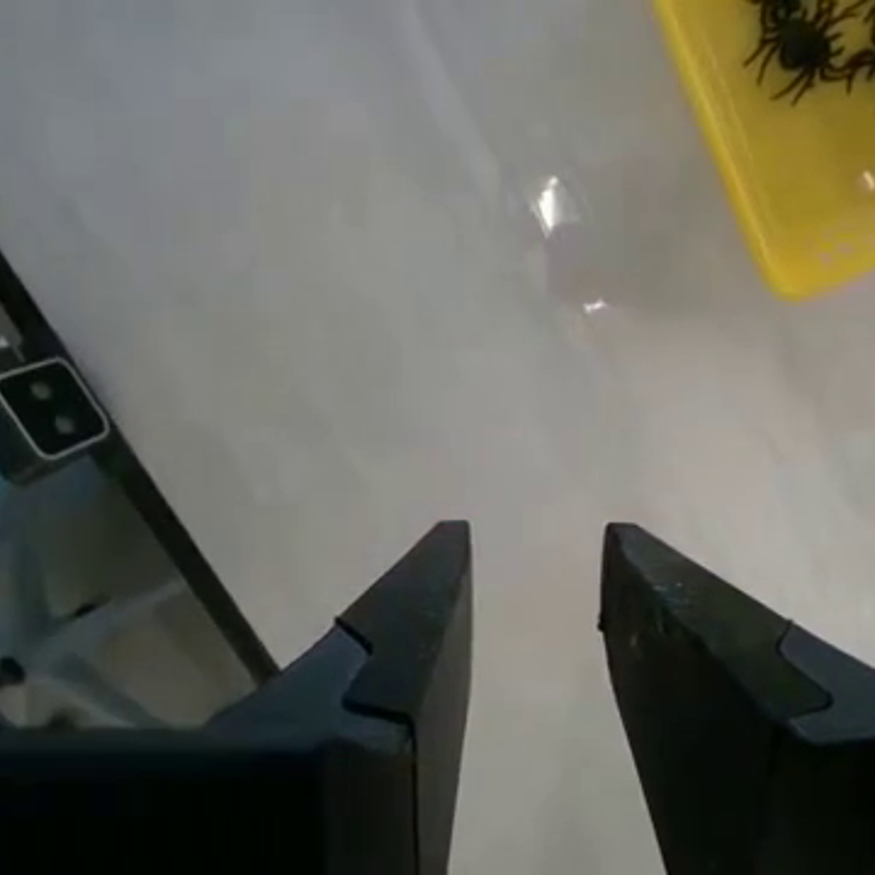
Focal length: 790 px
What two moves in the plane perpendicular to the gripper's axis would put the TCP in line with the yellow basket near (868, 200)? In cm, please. 12.7 right; 3.5 up
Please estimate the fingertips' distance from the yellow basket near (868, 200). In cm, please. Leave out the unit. 23.4
